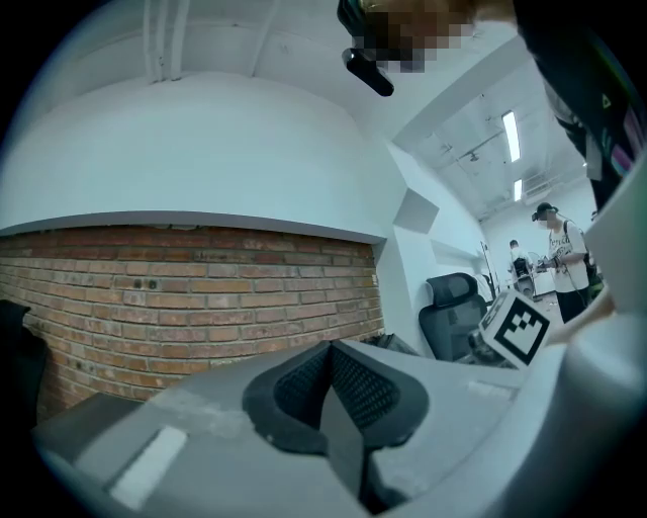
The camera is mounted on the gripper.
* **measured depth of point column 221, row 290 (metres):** 0.482
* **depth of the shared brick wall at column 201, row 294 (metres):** 0.443
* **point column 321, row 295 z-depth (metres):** 0.665
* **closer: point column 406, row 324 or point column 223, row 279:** point column 223, row 279
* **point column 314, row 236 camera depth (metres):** 0.736
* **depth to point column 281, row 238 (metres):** 0.650
